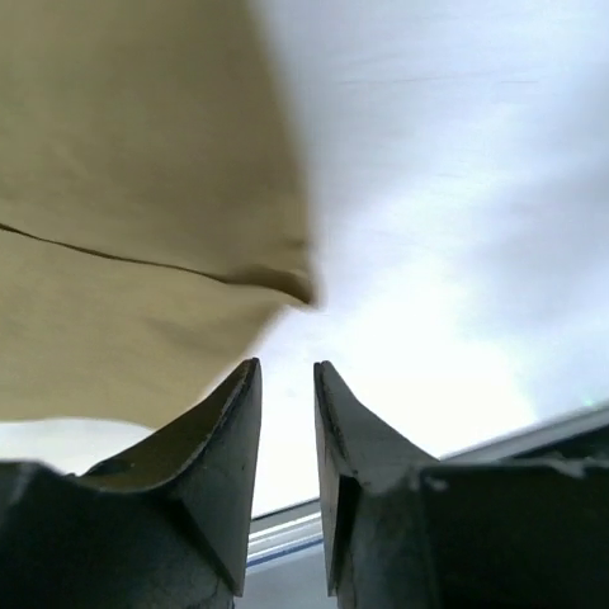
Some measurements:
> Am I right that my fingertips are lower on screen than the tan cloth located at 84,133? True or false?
True.
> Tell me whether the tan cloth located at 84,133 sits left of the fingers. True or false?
True.
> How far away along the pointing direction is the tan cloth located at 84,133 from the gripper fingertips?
3.2 cm.
